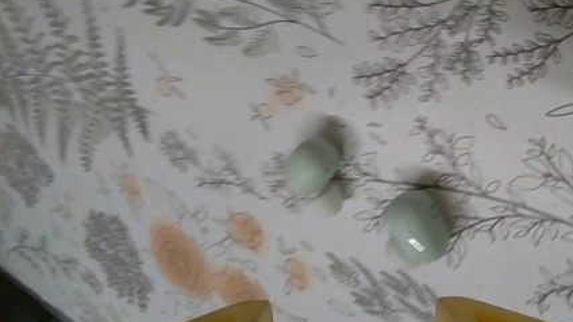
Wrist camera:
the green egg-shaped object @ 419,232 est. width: 1.6 centimeters
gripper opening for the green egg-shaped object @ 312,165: 1.5 centimeters
